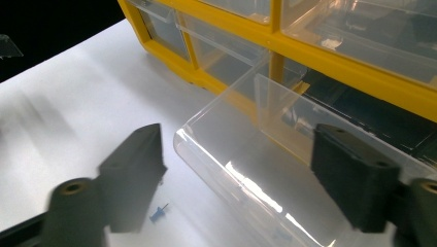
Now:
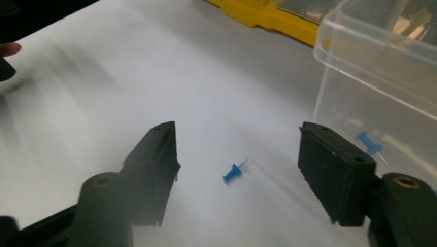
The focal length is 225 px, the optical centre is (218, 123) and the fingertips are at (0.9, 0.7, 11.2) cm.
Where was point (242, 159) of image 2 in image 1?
[165, 202]
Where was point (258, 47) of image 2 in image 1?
[191, 102]
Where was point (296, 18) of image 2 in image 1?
[218, 82]
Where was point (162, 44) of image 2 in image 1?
[117, 97]
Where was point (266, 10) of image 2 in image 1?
[196, 74]
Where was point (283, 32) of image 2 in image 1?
[210, 91]
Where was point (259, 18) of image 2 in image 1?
[192, 79]
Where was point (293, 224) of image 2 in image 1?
out of view
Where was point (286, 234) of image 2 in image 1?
out of view
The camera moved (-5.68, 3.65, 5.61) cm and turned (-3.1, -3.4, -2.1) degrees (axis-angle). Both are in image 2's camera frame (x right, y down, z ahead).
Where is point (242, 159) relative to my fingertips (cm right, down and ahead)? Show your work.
In image 1: (165, 202)
Lens distortion: small
Without the rotation = (165, 202) rotated by (3.1, 3.4, 2.1) degrees = (177, 186)
Shift in x = 177 - 242 = -65 px
Pixels from centre = 177 - 218 = -41 px
Depth = (focal length · move right - pixels from centre · move ahead) / shift = (225 · (-5.68) - (-41) · 5.61) / (-65) = (-1278 - (-230.01)) / (-65) = -1047.99 / (-65) = 16.1 cm
Right of the camera = (x - centre x) · depth / focal length = (242 - 218) · 16.1 / 225 = 1.7 cm
Down from the camera = (y - centre y) · depth / focal length = (159 - 123) · 16.1 / 225 = 2.6 cm
From the fingertips = (right, down, depth) - fingertips = (1.7, 2.6, 16.1) - (0.9, 0.7, 11.2) = (0.8, 1.9, 4.9) cm
If I closed now, would that point be between the fingertips? no
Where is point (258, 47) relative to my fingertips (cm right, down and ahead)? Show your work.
In image 1: (191, 102)
Lens distortion: small
Without the rotation = (191, 102) rotated by (3.1, 3.4, 2.1) degrees = (205, 89)
Shift in x = 205 - 258 = -53 px
Pixels from centre = 205 - 218 = -13 px
Depth = (focal length · move right - pixels from centre · move ahead) / shift = (225 · (-5.68) - (-13) · 5.61) / (-53) = (-1278 - (-72.93)) / (-53) = -1205.07 / (-53) = 22.7 cm
Right of the camera = (x - centre x) · depth / focal length = (258 - 218) · 22.7 / 225 = 4.0 cm
Down from the camera = (y - centre y) · depth / focal length = (47 - 123) · 22.7 / 225 = -7.7 cm
From the fingertips = (right, down, depth) - fingertips = (4.0, -7.7, 22.7) - (0.9, 0.7, 11.2) = (3.1, -8.4, 11.5) cm
If I closed now, would that point be between the fingertips? no
